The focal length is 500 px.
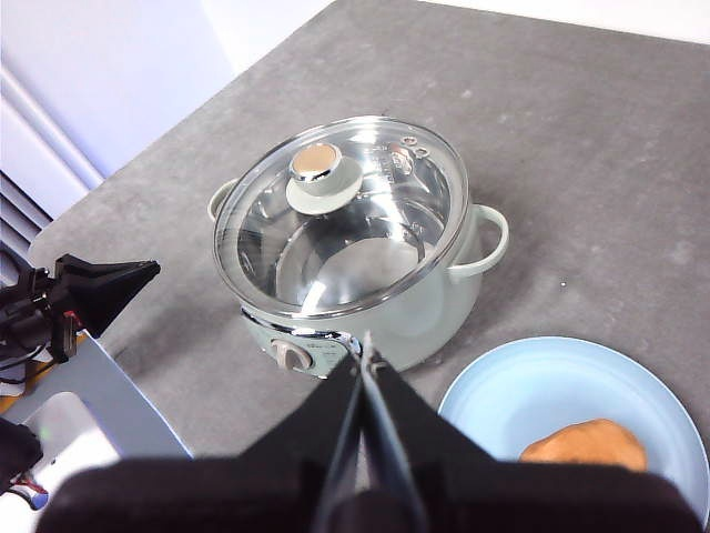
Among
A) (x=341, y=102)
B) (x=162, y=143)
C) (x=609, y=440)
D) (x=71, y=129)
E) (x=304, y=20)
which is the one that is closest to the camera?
(x=609, y=440)

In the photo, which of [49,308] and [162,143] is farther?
[162,143]

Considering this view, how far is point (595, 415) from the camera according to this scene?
418mm

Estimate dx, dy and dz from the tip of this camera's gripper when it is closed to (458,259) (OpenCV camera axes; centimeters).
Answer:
(7.8, -3.1, 27.6)

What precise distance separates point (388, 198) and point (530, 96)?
0.29m

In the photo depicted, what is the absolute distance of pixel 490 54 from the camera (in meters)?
0.76

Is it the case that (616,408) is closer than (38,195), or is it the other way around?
(616,408)

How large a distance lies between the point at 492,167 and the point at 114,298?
454 mm

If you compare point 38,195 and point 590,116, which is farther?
point 38,195

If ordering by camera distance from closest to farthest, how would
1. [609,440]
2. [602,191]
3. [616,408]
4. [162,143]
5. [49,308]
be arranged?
[609,440] → [616,408] → [49,308] → [602,191] → [162,143]

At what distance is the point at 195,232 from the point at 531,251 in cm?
44.2

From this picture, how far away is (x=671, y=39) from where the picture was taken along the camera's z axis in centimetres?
67.2

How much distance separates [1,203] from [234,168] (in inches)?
35.47

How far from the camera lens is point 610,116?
618 mm

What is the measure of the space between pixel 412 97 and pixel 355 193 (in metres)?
0.39

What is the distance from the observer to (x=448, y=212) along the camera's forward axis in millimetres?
434

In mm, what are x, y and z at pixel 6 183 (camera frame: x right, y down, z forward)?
(-906, -206, 1269)

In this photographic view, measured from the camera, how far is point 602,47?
700mm

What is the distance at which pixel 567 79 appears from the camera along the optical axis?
0.68 metres

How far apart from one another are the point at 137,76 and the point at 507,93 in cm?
109.0

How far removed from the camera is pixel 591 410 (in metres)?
0.42

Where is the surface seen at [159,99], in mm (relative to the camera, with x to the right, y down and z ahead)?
(-585, -474, 1437)

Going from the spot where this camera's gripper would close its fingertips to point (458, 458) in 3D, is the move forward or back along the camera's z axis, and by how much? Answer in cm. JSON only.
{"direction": "back", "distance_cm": 5.4}

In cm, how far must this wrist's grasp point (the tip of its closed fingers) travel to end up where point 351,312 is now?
25.2

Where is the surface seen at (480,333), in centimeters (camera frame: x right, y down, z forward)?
(11.5, 6.7, 49.2)

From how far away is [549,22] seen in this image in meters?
0.77

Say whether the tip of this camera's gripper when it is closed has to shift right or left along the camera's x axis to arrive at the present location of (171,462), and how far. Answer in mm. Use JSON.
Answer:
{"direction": "left", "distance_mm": 22}
